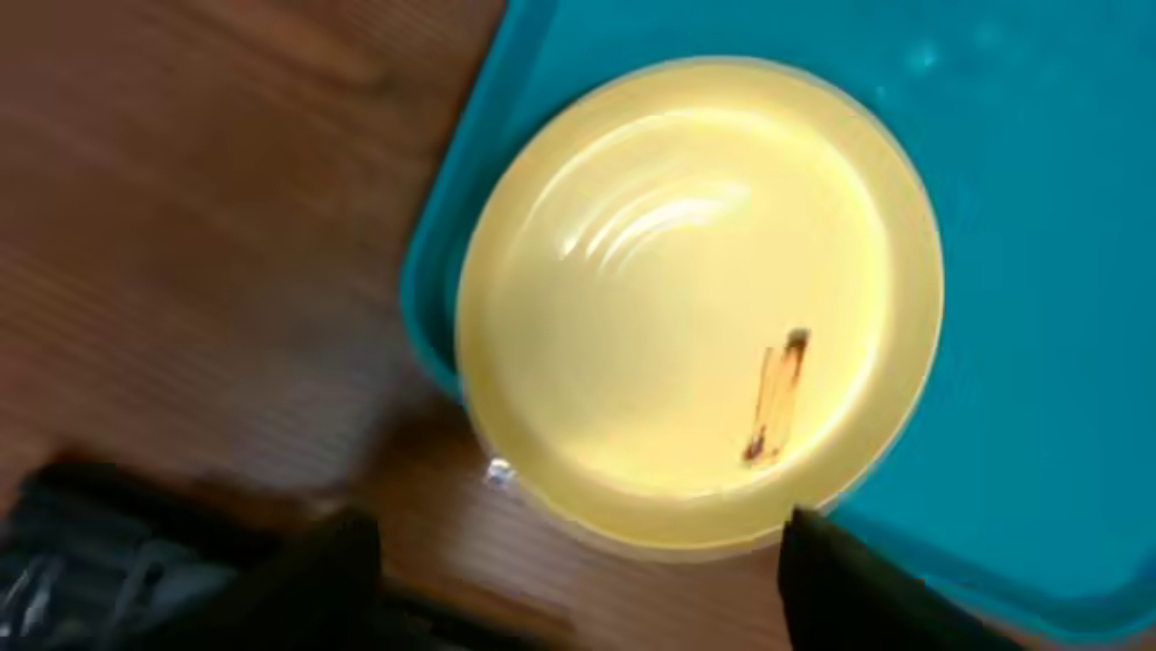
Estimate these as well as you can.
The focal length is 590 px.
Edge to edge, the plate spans 19.1 centimetres.
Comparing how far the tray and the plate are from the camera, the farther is the tray.
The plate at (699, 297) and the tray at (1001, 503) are 19.3 centimetres apart.
